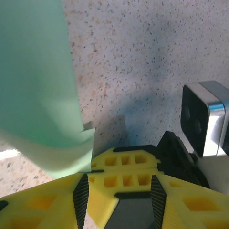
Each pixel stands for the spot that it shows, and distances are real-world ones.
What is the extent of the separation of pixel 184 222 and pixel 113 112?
0.118 m

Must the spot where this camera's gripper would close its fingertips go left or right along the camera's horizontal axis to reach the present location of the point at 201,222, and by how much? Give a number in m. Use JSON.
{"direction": "right", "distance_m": 0.024}

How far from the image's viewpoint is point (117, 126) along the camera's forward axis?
17.2 centimetres

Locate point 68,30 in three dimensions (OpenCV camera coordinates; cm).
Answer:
(-2.9, -5.2, 11.4)

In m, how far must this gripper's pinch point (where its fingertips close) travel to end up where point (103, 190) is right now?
0.036

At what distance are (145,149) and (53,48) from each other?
0.338 ft

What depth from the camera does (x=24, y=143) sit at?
0.114m

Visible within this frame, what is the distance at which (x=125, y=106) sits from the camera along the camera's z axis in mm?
173

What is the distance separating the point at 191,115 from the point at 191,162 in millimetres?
43

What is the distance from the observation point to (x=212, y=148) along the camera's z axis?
115 millimetres

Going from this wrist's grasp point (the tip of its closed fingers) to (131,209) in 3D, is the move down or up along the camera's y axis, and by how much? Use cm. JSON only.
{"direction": "down", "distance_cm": 2.8}

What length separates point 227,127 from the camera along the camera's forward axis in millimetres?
106

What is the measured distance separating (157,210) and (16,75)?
0.321 ft

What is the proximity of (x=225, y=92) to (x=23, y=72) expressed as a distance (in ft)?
0.399

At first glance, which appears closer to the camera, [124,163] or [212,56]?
[124,163]

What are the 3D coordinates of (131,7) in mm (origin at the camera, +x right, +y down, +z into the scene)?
(13, -84, 146)

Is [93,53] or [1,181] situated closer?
[1,181]

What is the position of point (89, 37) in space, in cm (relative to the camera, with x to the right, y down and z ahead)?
(-1.7, -5.2, 12.7)

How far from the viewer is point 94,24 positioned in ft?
0.414

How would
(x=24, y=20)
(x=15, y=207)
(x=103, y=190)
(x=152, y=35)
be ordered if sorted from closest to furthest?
(x=15, y=207) < (x=24, y=20) < (x=103, y=190) < (x=152, y=35)

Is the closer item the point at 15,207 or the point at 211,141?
the point at 15,207

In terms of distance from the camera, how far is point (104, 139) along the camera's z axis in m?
0.165

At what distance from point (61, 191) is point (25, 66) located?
0.070 metres

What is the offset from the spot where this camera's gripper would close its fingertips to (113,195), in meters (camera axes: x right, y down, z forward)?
(-0.003, 0.018, 0.026)

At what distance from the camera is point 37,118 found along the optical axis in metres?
0.116

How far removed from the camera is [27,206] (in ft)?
0.210

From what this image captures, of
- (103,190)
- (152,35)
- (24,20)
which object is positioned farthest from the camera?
(152,35)
